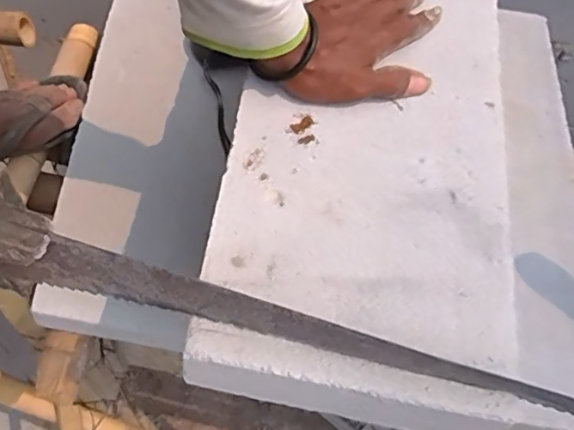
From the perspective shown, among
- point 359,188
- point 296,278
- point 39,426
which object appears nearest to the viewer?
point 296,278

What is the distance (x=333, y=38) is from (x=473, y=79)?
12.4 centimetres

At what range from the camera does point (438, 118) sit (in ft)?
1.471

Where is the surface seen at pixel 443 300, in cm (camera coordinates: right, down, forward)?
(9.5, 5.5, 36.7)

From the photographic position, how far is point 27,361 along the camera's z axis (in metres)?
1.740

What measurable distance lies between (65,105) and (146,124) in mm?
112

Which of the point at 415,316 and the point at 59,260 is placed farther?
the point at 415,316

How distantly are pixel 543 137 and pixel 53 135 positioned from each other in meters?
0.630

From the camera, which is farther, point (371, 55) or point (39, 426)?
point (39, 426)

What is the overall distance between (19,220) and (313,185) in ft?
0.673

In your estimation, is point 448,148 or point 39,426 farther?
point 39,426

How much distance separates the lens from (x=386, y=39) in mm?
447

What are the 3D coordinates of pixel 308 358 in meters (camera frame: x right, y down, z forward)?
(0.011, 0.086, 0.334)

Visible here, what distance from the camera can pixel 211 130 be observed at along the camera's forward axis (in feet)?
2.303

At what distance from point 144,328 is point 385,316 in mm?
308

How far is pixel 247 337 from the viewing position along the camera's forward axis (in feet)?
1.094

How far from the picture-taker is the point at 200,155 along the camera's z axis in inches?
27.16

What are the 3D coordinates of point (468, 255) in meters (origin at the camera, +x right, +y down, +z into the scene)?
(0.116, 0.027, 0.388)

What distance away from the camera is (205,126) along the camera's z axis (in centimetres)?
70.4

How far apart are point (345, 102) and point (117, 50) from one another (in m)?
0.381

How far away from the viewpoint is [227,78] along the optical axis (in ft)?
2.304

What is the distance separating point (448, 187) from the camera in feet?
1.360

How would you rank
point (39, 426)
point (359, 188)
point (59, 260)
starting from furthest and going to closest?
point (39, 426) > point (359, 188) > point (59, 260)
